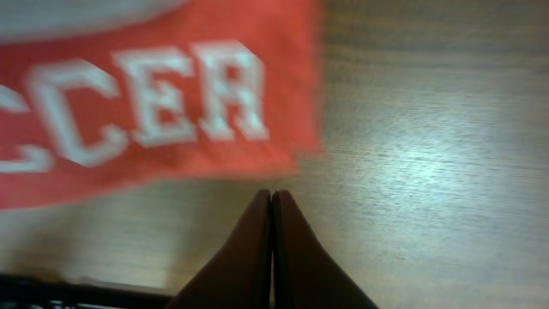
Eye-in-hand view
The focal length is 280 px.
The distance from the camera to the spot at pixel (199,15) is 181 millimetres.
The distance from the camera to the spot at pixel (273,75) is 196 millimetres.
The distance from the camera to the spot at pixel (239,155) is 234 millimetres.
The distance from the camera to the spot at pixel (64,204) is 291 millimetres.
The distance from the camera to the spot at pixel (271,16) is 178 millimetres.
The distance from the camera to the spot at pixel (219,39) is 185 millimetres.
